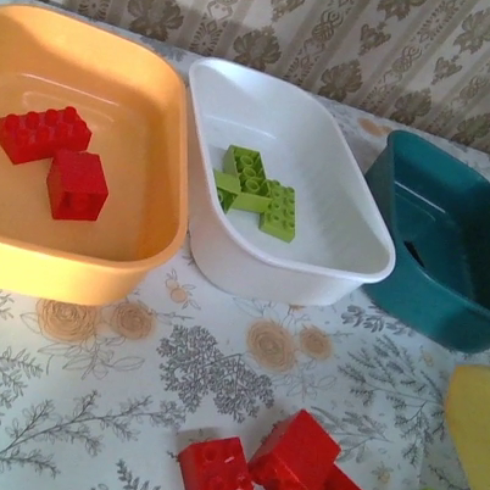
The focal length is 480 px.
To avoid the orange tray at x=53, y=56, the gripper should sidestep right.
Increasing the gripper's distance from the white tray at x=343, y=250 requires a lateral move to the left.
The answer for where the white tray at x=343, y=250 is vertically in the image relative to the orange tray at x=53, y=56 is down.
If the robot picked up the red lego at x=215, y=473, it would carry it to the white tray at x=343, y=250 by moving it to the right in the frame.
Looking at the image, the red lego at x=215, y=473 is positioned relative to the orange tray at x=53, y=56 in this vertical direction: down.
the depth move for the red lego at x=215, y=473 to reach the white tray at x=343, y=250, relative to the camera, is farther
